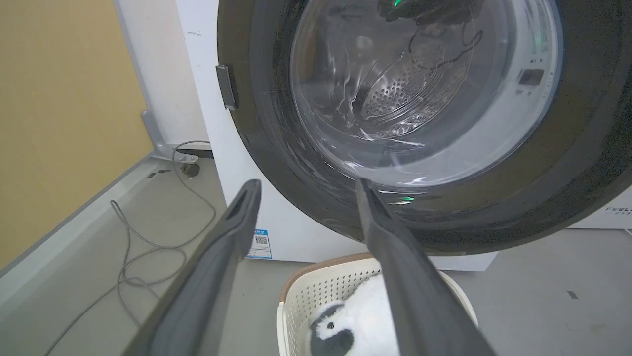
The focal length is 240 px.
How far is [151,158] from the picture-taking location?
1034 mm

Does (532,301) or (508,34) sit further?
(532,301)

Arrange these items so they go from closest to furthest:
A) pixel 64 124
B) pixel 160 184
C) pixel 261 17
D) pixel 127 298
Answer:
pixel 261 17
pixel 127 298
pixel 64 124
pixel 160 184

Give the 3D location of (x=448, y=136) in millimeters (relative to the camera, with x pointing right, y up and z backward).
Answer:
(231, 61, -406)

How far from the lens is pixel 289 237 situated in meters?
0.552

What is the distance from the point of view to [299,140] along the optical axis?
1.304ft

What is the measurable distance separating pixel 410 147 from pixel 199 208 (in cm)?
71.5

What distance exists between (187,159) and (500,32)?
3.466 feet

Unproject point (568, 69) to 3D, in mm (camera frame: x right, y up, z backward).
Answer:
(308, 124, -270)

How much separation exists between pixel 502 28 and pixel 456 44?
0.056 meters

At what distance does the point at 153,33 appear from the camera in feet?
2.693

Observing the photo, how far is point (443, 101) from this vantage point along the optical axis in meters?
0.391

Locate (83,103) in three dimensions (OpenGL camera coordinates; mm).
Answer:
(-702, 213, -709)

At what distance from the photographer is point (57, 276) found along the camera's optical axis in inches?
24.45

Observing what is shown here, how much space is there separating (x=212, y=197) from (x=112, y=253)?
0.325m

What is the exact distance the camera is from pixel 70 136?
0.682 metres

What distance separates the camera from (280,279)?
604 millimetres

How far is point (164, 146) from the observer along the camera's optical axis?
102.6cm

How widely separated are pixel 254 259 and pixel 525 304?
2.193 feet

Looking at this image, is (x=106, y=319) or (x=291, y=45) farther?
(x=106, y=319)

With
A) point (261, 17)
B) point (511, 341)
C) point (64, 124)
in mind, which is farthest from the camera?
point (64, 124)

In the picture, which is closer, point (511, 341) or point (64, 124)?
point (511, 341)

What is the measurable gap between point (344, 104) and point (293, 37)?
0.132 m
